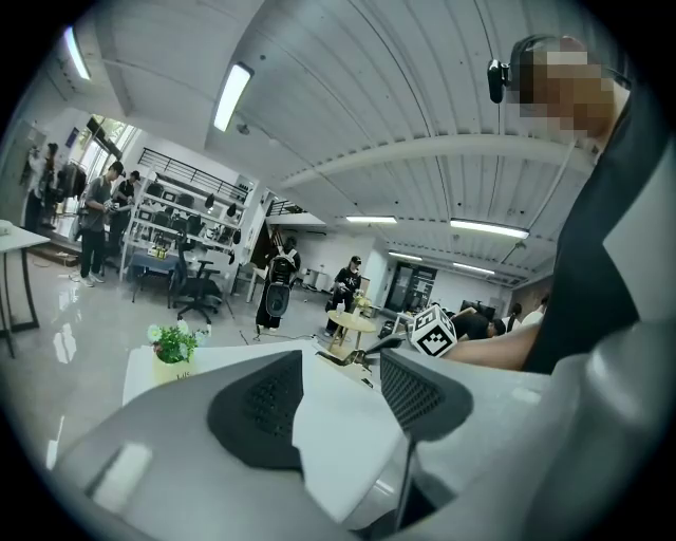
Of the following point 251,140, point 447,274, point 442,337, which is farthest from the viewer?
point 447,274

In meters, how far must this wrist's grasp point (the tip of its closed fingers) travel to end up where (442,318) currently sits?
0.25

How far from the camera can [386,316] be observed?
194.41 inches

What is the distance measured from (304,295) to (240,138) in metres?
4.22

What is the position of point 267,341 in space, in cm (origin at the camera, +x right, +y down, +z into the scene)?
(-97.8, 94.7, 195.4)

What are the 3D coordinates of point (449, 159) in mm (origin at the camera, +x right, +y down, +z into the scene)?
(1300, -1347, 1446)

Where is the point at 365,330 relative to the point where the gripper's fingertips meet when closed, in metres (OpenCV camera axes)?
(0.266, 0.565, 1.514)

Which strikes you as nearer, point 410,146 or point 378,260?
point 410,146

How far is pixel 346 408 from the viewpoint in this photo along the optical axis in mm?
431

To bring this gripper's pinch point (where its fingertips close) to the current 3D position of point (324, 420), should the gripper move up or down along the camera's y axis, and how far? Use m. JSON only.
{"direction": "down", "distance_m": 0.372}

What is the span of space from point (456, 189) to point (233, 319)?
12.665ft

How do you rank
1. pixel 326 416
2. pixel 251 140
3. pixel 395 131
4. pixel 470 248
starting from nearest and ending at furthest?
pixel 326 416 < pixel 395 131 < pixel 251 140 < pixel 470 248

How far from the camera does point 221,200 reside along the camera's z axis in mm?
2428

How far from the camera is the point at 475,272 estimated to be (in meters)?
3.89

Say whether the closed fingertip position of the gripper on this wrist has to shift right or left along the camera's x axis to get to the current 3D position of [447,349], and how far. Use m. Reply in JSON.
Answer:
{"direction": "right", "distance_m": 0.195}

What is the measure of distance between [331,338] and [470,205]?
10.752 feet

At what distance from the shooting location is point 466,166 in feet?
4.64

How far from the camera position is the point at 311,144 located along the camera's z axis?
197.4 cm

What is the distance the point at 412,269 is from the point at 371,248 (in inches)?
60.49

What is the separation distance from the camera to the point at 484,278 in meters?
3.75

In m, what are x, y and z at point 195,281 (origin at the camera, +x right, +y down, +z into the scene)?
(-1.959, 0.131, 1.738)

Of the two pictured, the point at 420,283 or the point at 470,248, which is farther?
the point at 420,283

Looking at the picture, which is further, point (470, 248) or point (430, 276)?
point (430, 276)

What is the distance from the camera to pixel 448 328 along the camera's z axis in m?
0.26

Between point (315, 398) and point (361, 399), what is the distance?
17.6 cm

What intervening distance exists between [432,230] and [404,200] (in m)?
1.17

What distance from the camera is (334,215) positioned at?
4.58 meters
